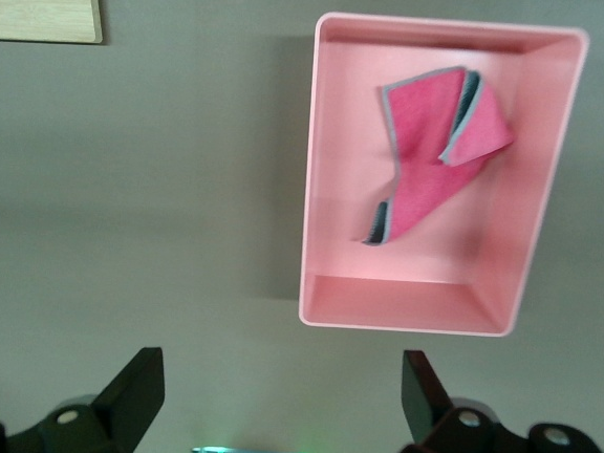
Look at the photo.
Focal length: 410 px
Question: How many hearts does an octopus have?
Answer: An octopus has three hearts.

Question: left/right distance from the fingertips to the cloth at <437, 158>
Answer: Roughly 16 cm right.

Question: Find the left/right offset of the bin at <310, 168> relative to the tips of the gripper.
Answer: Just about 1 cm right.

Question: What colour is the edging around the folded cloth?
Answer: The edging around the cloth is grey.

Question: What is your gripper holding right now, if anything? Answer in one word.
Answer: Nothing

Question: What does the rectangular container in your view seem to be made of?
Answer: Smooth plastic

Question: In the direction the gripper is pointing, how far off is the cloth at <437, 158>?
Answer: About 34 cm along the axis.

